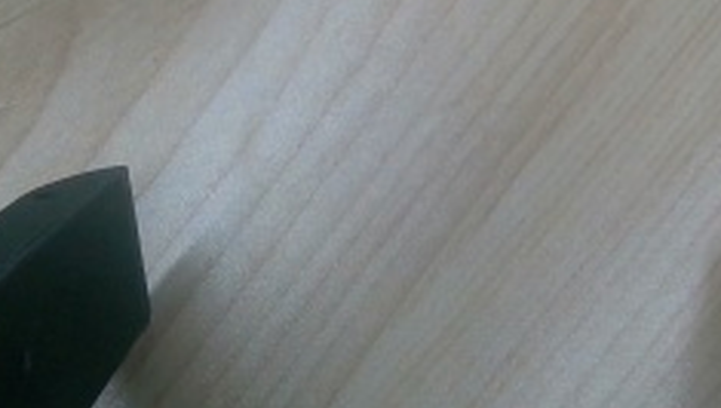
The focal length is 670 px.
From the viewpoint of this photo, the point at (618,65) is one hundred nine millimetres away.
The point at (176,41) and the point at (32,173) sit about thirty-two millimetres from each other.
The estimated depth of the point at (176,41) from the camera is one hundred seventeen millimetres.
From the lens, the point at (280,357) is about ninety-four millimetres away.
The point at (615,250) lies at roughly ninety-six millimetres from the camera.
